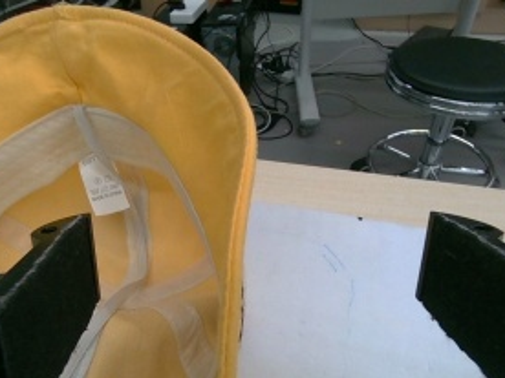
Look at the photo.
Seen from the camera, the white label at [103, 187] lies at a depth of 21.1 cm.
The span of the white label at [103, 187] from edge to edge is 1.7 cm.
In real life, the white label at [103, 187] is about 3.2 cm long.
